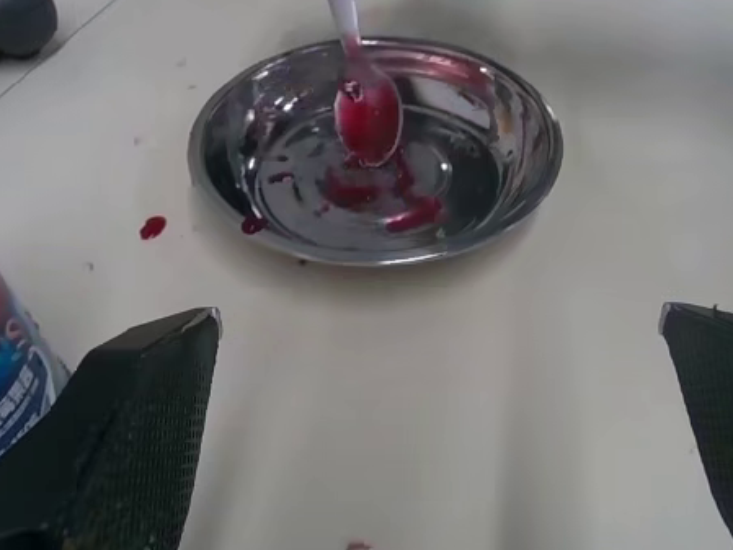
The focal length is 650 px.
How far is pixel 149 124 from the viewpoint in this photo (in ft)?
0.996

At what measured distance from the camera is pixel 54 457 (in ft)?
0.203

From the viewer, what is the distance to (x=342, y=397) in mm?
201

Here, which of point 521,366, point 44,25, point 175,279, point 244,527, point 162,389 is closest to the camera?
point 162,389

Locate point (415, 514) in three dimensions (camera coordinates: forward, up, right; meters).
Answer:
(0.175, -0.065, 0.013)

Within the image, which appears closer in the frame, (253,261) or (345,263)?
(345,263)

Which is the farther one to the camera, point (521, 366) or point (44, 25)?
point (44, 25)

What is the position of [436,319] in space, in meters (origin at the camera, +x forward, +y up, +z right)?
(0.221, -0.015, 0.024)

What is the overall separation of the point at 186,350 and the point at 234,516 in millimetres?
106

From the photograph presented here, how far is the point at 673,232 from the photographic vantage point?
0.243 m

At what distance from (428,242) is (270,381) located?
69 millimetres

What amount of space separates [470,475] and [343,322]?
68mm

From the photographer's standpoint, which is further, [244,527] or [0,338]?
[244,527]

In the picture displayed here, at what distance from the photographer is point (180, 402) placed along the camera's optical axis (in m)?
0.085

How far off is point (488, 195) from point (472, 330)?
6.2 centimetres

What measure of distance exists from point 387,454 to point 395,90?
5.86 inches

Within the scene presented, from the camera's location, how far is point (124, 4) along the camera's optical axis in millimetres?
393

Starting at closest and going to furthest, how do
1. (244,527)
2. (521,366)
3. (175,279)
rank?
(244,527)
(521,366)
(175,279)

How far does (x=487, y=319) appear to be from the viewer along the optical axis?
22.0 cm

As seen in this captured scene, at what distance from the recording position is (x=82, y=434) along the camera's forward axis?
0.211 feet

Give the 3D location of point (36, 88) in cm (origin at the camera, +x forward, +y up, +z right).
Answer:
(33.1, 9.4, -16.7)

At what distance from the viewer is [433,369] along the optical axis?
0.207m

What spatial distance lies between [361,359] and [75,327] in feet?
0.327
